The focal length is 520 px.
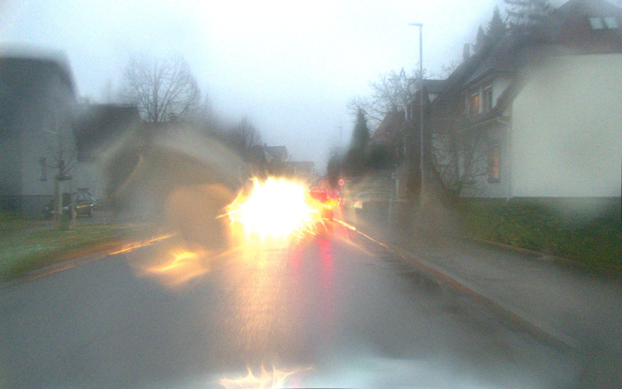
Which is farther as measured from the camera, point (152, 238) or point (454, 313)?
point (152, 238)

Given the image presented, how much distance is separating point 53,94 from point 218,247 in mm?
22653

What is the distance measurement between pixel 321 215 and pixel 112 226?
7907mm

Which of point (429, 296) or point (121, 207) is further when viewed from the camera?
point (121, 207)

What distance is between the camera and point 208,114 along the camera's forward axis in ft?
104

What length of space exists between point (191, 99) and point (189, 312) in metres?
25.5

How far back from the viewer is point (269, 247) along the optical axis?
48.7 ft

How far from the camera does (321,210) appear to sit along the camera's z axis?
65.9 feet

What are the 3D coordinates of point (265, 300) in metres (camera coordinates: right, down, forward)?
(-0.73, 1.50, 7.52)

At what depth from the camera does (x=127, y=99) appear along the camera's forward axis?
2966 centimetres

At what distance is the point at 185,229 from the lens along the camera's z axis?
74.3 feet

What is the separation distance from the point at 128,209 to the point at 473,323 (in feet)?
131

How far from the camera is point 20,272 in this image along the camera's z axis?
9.57 meters

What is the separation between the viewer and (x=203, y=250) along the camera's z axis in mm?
14283

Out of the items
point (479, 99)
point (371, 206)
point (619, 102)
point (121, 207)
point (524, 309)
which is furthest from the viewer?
point (121, 207)

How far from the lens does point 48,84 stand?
31.2 metres

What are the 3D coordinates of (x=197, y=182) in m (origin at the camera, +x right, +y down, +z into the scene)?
(-14.97, -1.02, 65.71)

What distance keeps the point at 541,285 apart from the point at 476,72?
20443mm

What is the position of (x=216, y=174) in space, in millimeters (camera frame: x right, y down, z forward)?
(-12263, -2014, 64384)

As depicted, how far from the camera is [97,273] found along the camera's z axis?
10402mm

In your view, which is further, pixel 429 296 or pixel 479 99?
pixel 479 99

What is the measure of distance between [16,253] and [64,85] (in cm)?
2386

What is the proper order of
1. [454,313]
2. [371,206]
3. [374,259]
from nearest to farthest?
[454,313] < [374,259] < [371,206]
